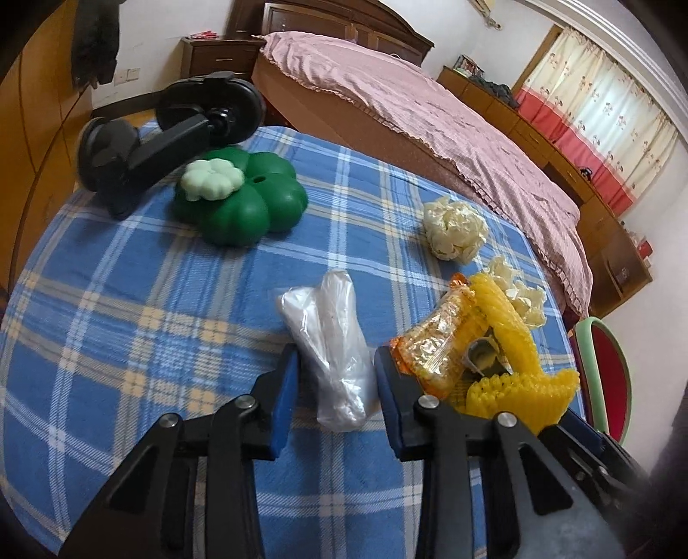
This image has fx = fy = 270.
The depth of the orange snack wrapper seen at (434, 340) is 14.8 centimetres.
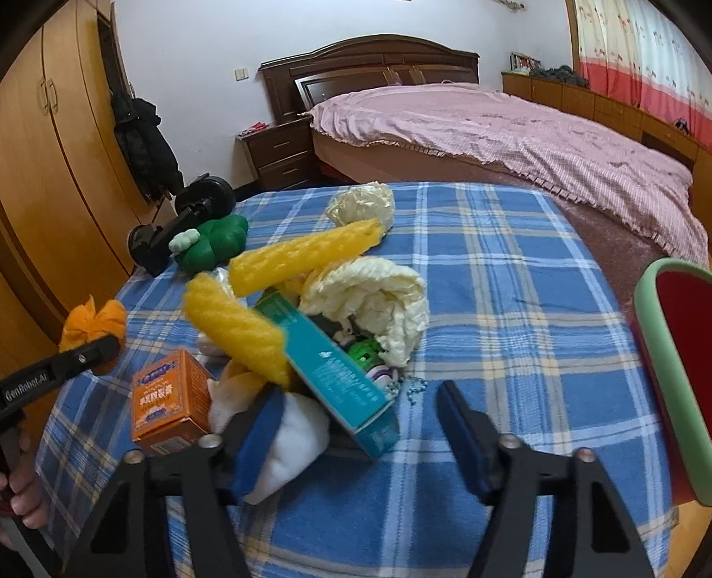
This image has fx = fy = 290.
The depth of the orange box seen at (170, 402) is 11.1 centimetres.
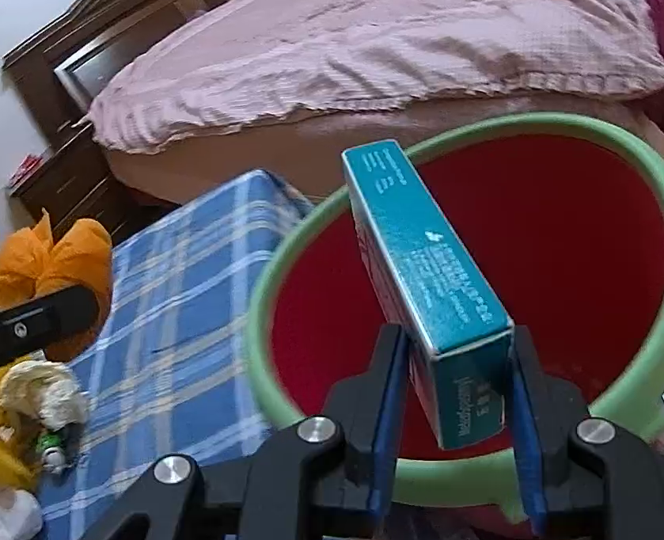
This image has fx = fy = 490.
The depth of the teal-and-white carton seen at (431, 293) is 10.8 centimetres.
